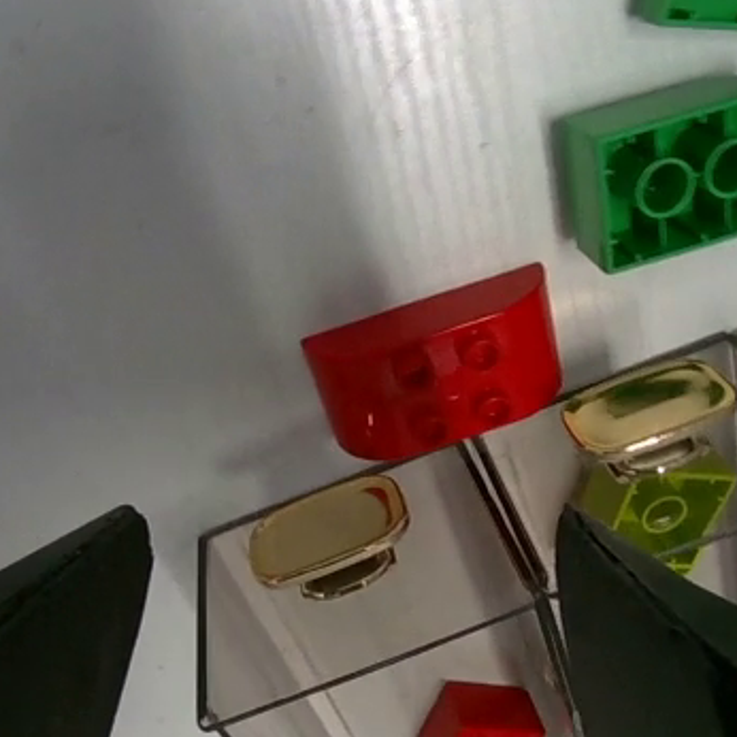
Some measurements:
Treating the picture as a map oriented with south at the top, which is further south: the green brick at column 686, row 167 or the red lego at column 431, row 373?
The green brick.

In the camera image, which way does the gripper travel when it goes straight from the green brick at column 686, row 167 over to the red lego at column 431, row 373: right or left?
Left.

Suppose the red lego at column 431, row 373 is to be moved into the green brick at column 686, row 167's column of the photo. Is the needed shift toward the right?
Yes.

